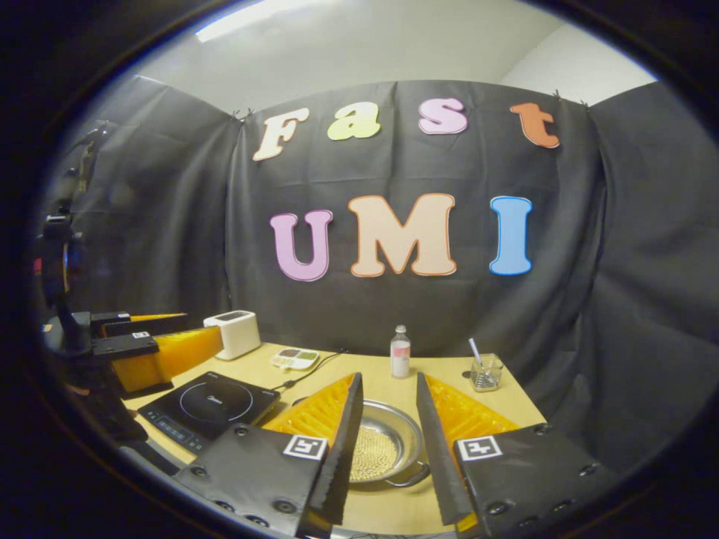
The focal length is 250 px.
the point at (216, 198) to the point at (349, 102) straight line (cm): 81
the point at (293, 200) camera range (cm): 93
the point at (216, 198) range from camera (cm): 98
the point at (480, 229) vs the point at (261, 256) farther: point at (261, 256)
